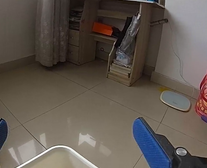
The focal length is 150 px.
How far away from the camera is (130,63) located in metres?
1.280

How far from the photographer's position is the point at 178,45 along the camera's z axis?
122.3 cm

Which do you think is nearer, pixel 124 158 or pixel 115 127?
pixel 124 158

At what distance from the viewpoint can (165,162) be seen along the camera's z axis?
7.4cm

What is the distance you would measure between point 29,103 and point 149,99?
0.879 meters

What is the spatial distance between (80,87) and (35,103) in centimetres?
38.8

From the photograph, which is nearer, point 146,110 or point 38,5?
point 146,110

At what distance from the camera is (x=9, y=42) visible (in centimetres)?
122.7

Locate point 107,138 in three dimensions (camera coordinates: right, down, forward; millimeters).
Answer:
(31, 287, 797)

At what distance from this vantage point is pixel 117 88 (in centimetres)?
127.8

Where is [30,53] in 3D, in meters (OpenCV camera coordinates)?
(-0.749, -0.316, 1.463)

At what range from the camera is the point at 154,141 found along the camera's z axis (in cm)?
8.9

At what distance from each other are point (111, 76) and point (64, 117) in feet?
2.144

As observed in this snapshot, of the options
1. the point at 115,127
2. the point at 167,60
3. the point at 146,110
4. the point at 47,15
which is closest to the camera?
the point at 115,127

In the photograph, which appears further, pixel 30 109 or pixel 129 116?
pixel 129 116

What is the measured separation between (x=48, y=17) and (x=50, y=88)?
60.9cm

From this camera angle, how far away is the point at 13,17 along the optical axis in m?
1.153

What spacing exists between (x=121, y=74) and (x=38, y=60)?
0.806 m

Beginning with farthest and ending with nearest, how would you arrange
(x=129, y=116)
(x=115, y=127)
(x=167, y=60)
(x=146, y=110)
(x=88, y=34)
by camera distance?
(x=88, y=34), (x=167, y=60), (x=146, y=110), (x=129, y=116), (x=115, y=127)

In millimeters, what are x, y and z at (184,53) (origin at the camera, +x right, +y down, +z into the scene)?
(729, -250, 1213)

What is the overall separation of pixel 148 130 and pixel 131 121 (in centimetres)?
87.0

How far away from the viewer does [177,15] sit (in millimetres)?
1139

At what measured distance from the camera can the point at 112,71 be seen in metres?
1.389
